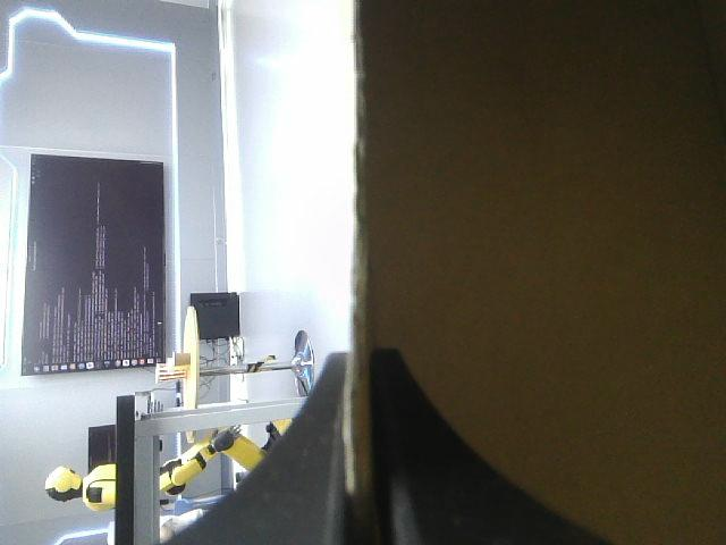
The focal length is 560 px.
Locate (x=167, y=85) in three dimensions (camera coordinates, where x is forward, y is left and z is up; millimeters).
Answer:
(5366, 1814, 1513)

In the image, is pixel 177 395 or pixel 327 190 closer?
pixel 327 190

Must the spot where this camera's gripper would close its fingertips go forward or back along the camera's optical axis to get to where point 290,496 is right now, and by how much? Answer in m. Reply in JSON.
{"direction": "back", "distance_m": 0.052}

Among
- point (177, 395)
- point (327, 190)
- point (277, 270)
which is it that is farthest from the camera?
point (177, 395)

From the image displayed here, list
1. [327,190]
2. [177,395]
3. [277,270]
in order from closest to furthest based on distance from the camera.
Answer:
[327,190]
[277,270]
[177,395]

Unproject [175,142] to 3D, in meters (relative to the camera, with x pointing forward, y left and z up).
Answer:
(5.329, 1.730, 0.969)

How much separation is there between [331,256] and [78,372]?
2.990 meters

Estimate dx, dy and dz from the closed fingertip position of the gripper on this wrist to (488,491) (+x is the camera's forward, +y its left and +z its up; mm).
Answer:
(-52, -14, 2)

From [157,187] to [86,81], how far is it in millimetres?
1118

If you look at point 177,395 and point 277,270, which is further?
point 177,395

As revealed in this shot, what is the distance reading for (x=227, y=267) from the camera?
536.3cm

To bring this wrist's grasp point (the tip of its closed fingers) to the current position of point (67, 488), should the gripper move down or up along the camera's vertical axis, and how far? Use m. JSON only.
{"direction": "down", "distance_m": 1.318}

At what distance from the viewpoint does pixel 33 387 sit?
15.481 feet

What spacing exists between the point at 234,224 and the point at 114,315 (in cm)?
131.9

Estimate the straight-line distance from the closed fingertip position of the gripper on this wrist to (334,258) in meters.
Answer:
3.006

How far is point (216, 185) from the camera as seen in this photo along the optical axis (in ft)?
17.798

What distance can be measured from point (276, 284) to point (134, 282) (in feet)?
5.548

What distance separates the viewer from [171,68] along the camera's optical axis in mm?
5406

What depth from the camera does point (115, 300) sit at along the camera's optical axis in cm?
501.4

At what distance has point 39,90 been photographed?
16.281 ft

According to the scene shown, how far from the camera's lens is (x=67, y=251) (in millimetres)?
4909

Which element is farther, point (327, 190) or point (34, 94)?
point (34, 94)

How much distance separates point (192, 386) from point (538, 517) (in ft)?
11.148

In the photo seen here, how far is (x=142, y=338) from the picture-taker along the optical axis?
506.5cm

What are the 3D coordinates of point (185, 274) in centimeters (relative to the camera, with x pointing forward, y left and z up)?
(520.7, 159.9, -27.2)

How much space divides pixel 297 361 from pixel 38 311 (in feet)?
8.433

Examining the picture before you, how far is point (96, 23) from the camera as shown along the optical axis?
5199 millimetres
